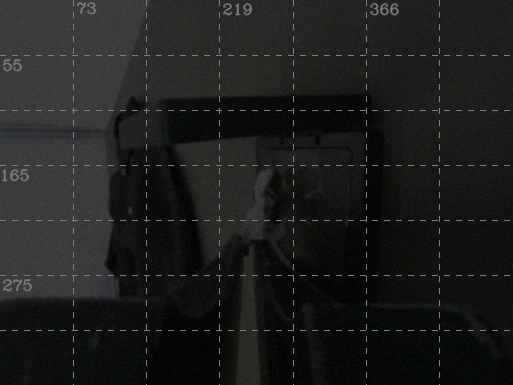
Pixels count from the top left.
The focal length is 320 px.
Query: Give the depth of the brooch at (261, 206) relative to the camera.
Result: 0.139 m
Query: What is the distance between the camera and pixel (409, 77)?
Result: 0.096 m
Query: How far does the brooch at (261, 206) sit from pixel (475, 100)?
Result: 0.085 m
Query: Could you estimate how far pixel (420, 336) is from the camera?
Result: 0.032 m
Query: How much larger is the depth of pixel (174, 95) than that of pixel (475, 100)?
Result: 0.225 m
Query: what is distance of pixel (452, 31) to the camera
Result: 0.084 m
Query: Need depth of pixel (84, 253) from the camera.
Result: 0.948 m
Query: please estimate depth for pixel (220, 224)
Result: 0.230 m
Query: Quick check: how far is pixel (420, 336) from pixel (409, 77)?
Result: 0.087 m
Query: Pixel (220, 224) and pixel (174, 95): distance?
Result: 0.151 m
